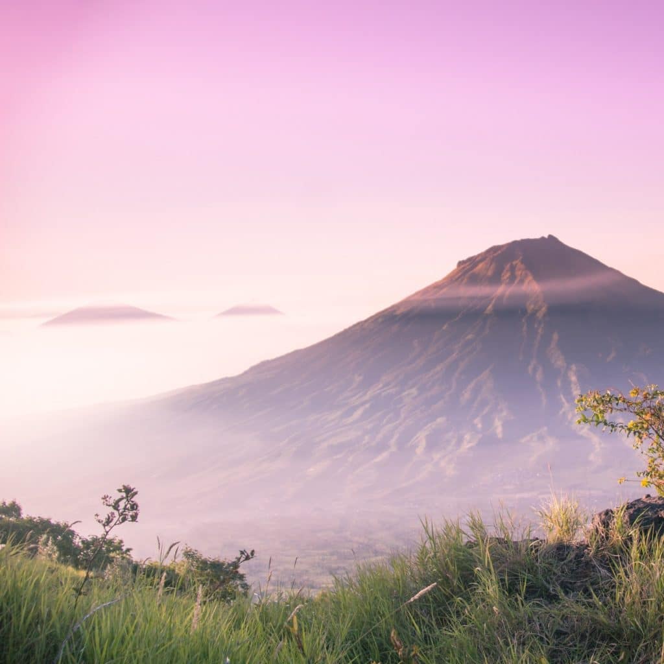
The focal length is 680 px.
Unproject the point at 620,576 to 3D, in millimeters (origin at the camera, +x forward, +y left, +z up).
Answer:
(6930, -2927, -2479)

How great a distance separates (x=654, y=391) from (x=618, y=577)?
9.35 feet

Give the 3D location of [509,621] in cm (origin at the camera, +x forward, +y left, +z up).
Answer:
(611, -159, -259)

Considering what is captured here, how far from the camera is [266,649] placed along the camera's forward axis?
16.3ft

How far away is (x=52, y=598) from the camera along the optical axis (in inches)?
177

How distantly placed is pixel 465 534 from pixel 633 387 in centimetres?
292

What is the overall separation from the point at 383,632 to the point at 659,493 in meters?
4.59

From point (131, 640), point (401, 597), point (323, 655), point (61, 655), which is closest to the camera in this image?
point (61, 655)

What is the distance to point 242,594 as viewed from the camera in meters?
6.89

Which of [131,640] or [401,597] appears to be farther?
[401,597]

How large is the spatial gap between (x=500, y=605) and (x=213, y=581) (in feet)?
15.5

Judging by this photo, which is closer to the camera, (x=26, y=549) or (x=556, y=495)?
(x=26, y=549)

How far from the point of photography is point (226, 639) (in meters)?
4.27

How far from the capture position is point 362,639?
624 cm

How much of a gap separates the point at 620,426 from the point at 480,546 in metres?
2.93

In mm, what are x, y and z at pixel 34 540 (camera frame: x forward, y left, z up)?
(13633, 5940, -4165)

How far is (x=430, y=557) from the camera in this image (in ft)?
25.0

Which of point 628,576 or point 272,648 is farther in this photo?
point 628,576

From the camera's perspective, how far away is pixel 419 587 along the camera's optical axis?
7.13m

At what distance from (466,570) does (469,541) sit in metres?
0.63

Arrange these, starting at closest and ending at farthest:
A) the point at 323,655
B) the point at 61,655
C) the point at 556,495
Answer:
the point at 61,655 < the point at 323,655 < the point at 556,495

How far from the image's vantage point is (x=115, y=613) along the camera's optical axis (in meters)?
4.30

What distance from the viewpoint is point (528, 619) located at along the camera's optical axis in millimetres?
6344
